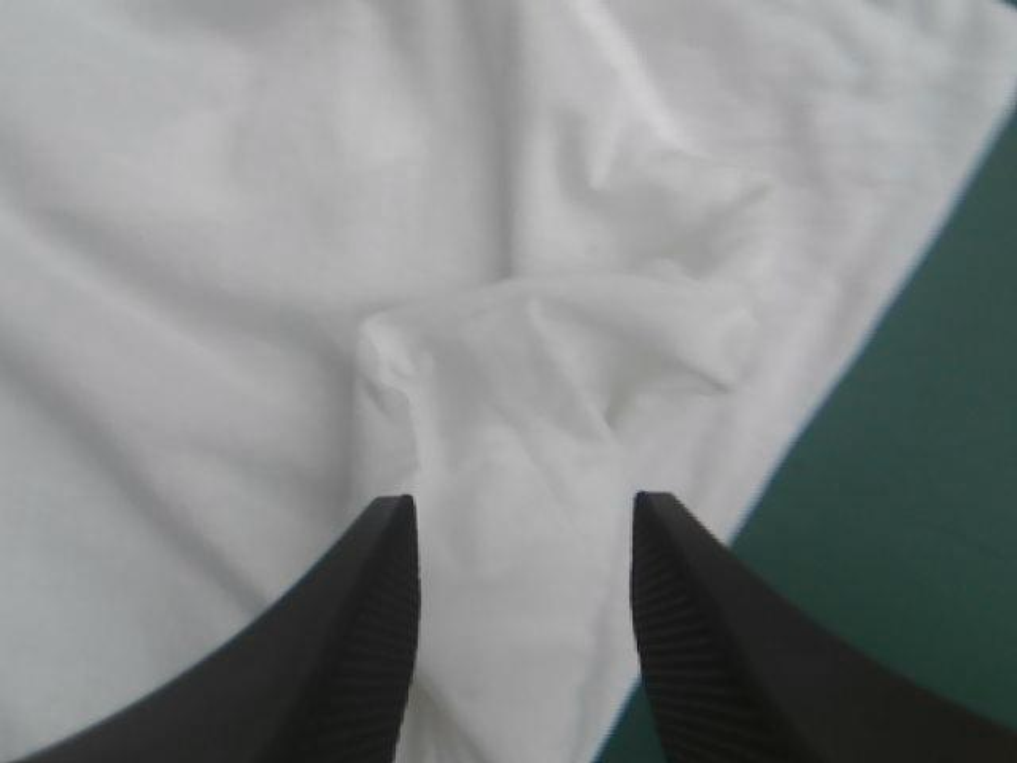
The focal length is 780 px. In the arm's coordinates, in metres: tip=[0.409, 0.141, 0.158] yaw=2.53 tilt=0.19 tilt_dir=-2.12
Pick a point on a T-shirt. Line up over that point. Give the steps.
T-shirt: at (525, 366)
Spot straight below the gripper: (515, 418)
Error right in the picture ≈ 0.002 m
Error up in the picture ≈ 0.014 m
Picture right, in the arm's axes = (cos(yaw), sin(yaw)) = (cos(2.53), sin(2.53)) = (-0.819, 0.574)
Picture up, in the arm's axes = (-sin(yaw), cos(yaw)) = (-0.574, -0.819)
Move = error right * picture right + error up * picture up = 0.002 * (-0.819, 0.574) + 0.014 * (-0.574, -0.819) = (-0.010, -0.010) m
Target = tip + move = (0.409, 0.141) + (-0.010, -0.010) = (0.399, 0.131) m
Distance to move = sqrt((-0.010)^2 + (-0.010)^2) = 0.014 m
Lined up to begin with (within 0.02 m)? 0.014 < 0.02, so yes
